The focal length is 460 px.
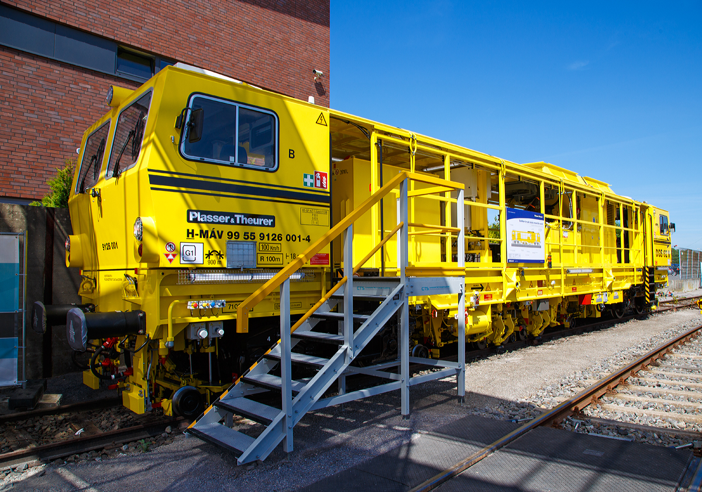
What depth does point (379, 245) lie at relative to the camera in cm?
551

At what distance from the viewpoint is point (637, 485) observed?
3.30 m

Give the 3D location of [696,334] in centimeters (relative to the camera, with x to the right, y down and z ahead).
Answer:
(816, 209, 1090)

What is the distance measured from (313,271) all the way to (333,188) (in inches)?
80.5

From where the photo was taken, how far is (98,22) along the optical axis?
11.4m

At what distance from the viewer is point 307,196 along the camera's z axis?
527 cm

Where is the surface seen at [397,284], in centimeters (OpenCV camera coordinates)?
(50, 42, 498)

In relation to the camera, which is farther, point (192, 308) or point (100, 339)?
point (100, 339)

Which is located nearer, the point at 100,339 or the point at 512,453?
the point at 512,453

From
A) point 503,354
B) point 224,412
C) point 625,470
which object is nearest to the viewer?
point 625,470

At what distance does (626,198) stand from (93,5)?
1461cm

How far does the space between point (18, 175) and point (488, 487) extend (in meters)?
11.2

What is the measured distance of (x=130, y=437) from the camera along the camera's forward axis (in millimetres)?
4336

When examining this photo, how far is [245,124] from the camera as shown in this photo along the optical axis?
4871 mm

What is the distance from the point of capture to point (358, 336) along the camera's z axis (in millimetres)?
4418

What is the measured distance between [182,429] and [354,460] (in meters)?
1.87

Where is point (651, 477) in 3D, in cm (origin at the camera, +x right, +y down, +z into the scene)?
(223, 171, 342)

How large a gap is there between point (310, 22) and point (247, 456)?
1558 cm

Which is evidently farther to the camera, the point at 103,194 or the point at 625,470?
the point at 103,194

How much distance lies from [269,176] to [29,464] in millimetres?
3320

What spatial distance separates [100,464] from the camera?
387 cm

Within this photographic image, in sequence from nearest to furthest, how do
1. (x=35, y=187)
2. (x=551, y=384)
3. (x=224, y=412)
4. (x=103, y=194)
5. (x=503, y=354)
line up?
(x=224, y=412) < (x=103, y=194) < (x=551, y=384) < (x=503, y=354) < (x=35, y=187)

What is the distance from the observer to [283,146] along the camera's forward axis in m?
5.07
